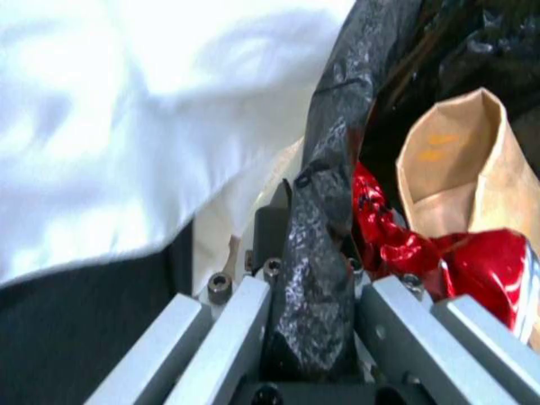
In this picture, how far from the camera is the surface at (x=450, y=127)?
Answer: ~17.4 cm.
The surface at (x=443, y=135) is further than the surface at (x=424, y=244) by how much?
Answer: ~5.4 cm.
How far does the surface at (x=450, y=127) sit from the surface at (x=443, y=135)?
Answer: ~0.5 cm.
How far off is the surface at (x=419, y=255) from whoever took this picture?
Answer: ~12.1 cm.
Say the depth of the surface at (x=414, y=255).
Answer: ~12.2 cm.
